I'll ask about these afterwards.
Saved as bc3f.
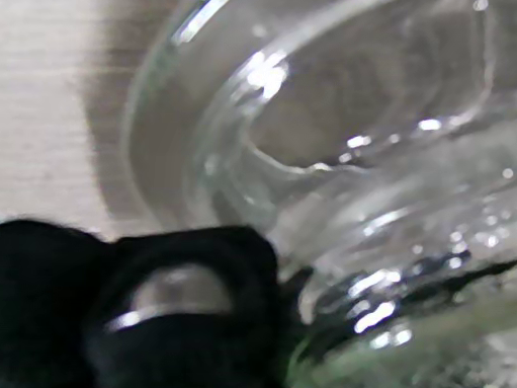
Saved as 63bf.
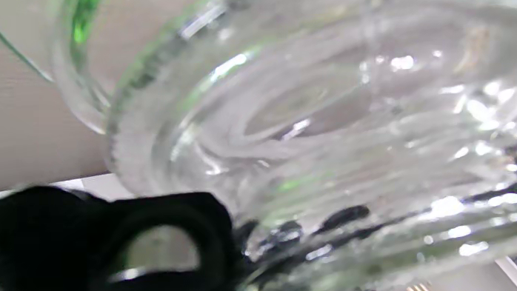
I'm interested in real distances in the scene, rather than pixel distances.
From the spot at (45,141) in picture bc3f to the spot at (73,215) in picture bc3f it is 2.0 centimeters.
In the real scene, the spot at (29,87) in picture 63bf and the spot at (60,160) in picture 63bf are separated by 10.6 centimeters, point to point.
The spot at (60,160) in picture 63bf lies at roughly 36.7 centimeters from the camera.
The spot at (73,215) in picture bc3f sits 12.2 centimeters from the camera.
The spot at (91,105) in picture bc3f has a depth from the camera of 10.1 centimeters.
